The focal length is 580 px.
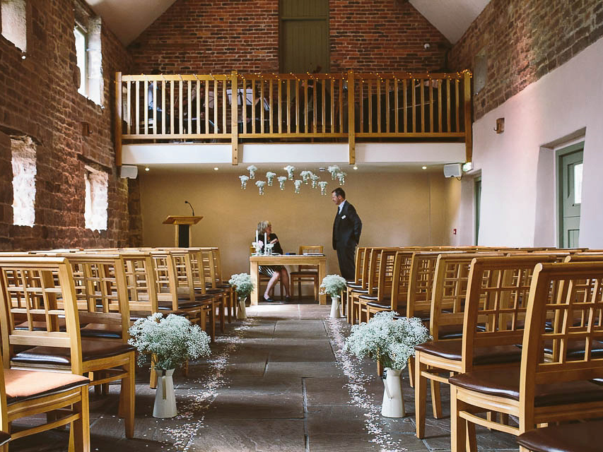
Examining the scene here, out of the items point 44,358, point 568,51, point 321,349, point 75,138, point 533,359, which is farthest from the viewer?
point 75,138

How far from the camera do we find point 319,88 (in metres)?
10.3

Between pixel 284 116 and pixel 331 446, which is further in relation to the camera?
pixel 284 116

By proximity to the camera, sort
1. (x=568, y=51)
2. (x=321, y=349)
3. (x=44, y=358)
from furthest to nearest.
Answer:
(x=568, y=51) > (x=321, y=349) > (x=44, y=358)

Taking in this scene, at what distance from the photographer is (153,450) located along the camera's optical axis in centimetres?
259

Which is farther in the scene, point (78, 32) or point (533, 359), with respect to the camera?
point (78, 32)

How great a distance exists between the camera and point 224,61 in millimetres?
11747

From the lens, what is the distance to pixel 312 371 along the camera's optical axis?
4.28m

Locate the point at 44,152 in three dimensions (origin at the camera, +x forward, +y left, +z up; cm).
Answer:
(707, 319, 91)

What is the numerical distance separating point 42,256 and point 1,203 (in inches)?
166

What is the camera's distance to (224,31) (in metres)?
11.8

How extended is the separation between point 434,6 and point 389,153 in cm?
322

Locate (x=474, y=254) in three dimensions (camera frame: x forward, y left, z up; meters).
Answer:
(2.84, -0.85, -0.14)

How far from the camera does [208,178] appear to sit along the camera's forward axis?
11.6 meters

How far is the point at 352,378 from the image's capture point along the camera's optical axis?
4034mm

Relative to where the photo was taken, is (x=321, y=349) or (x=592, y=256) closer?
(x=592, y=256)

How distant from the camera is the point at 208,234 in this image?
38.1 feet

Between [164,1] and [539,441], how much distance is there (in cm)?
1129

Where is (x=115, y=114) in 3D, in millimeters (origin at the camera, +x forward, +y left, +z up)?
(9571, 3111, 1875)

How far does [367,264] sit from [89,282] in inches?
149

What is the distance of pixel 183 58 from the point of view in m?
11.7

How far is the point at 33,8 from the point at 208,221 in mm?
5571

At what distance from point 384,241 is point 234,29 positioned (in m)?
5.34
